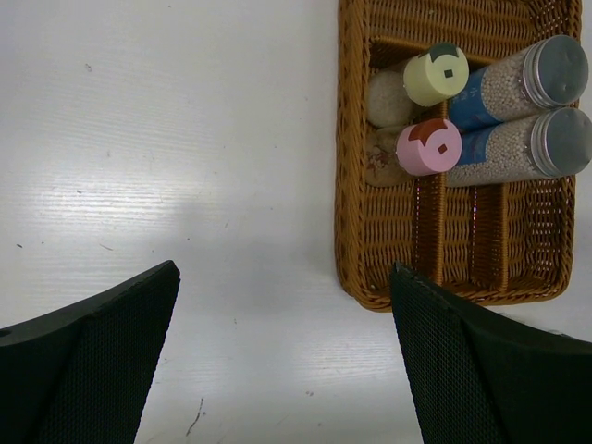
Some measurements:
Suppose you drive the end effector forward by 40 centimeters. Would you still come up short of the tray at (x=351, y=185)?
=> no
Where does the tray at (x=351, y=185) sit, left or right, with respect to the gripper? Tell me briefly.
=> Right.
